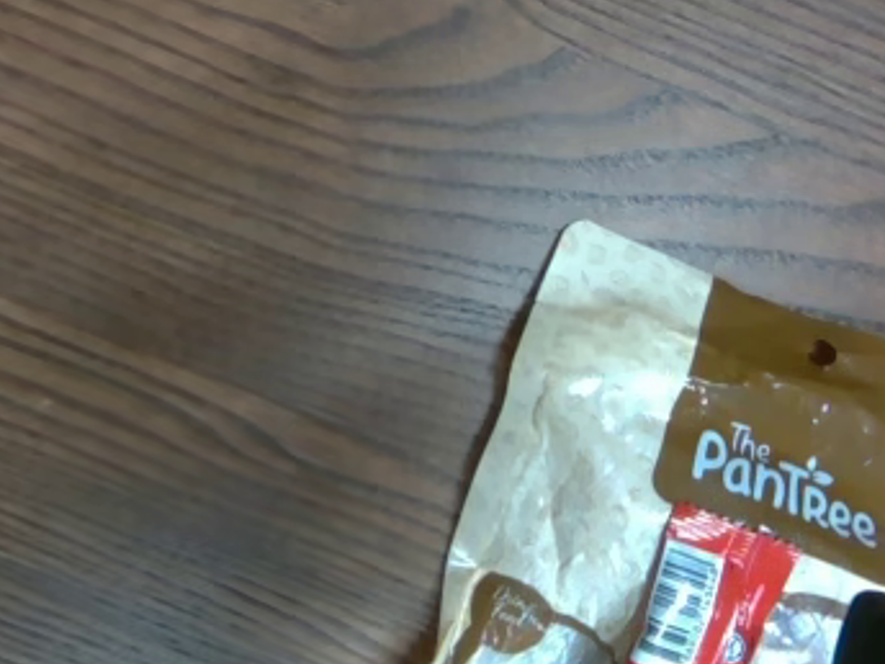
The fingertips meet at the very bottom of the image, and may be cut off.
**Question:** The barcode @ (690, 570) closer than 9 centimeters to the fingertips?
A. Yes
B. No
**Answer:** B

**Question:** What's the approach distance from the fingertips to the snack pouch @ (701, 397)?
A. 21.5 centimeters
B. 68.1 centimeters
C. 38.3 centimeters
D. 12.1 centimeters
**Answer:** D

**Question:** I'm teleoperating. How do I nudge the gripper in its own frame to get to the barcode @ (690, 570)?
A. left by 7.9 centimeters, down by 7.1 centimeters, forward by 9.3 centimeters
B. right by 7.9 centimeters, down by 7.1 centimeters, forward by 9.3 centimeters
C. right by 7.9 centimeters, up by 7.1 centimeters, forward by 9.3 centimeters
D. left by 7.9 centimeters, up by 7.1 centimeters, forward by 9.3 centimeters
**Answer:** B

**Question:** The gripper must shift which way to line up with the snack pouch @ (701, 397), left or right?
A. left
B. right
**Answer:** B

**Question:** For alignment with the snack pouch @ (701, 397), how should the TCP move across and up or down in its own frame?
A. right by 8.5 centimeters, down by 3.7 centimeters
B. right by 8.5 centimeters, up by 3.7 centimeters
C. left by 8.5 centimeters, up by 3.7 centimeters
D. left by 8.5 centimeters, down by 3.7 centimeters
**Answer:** A

